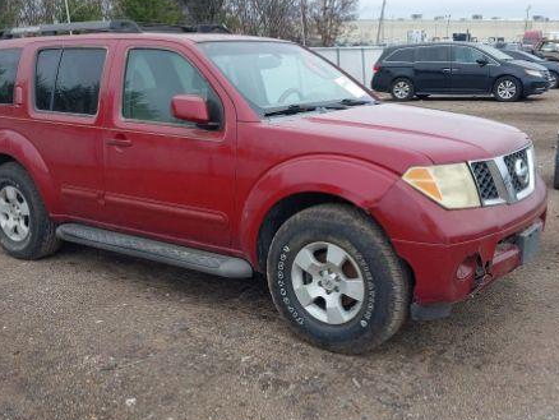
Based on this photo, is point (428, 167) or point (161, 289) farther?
point (161, 289)

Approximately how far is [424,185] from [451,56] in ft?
52.4

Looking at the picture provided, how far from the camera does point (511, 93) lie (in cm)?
1790

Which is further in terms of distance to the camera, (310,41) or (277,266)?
(310,41)

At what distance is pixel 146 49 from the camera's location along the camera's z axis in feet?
14.8

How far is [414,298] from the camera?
3.59m

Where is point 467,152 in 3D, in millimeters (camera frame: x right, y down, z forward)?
(1017, -312, 3580)

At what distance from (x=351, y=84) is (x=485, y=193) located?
5.74 feet

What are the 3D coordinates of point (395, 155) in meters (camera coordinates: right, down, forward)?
(0.61, -0.29, 3.49)

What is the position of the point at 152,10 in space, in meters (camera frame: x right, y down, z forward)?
(-4.31, -6.76, 21.98)

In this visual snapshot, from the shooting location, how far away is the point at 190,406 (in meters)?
3.28

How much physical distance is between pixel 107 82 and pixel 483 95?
15.5 m

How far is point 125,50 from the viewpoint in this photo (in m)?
4.57

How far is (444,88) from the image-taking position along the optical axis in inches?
726

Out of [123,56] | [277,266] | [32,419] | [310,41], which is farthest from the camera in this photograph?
[310,41]

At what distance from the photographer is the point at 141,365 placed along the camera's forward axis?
144 inches

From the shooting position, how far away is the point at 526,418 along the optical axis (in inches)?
125

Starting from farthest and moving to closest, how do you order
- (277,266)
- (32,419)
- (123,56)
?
(123,56) → (277,266) → (32,419)

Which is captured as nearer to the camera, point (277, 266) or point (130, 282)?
point (277, 266)

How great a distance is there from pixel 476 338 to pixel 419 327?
0.35m

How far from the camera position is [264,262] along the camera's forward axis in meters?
4.12

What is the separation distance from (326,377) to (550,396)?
112 cm

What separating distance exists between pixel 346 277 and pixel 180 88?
1686 mm
